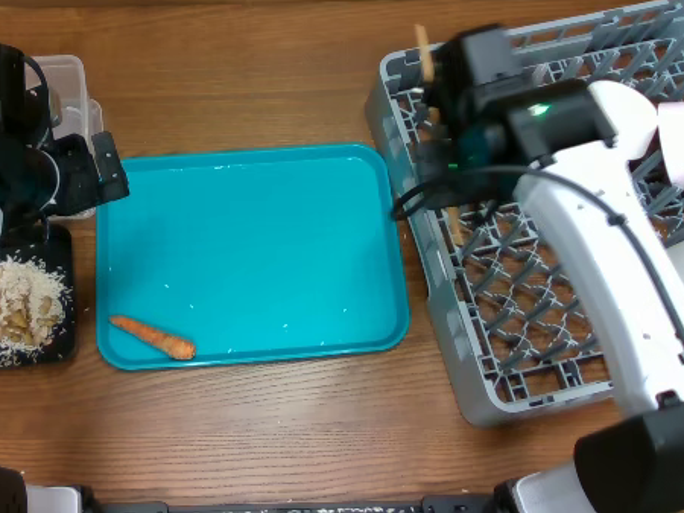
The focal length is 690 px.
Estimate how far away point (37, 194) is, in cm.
60.1
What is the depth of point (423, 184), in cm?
67.7
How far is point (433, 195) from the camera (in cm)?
67.6
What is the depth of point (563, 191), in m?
0.47
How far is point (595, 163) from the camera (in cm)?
47.5
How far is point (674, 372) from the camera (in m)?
0.41
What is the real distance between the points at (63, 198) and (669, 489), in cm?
52.4
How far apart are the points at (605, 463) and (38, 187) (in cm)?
48.1
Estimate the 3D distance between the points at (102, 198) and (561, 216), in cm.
39.6
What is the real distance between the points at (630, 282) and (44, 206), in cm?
47.4
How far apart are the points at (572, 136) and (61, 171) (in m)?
0.43
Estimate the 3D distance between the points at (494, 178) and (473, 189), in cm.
5.9
